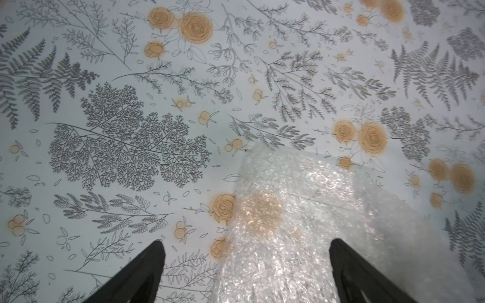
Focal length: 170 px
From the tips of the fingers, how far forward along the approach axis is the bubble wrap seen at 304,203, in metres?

0.090 metres.

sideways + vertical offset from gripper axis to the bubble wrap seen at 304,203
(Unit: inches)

Right by 2.7 inches and down by 2.1 inches.

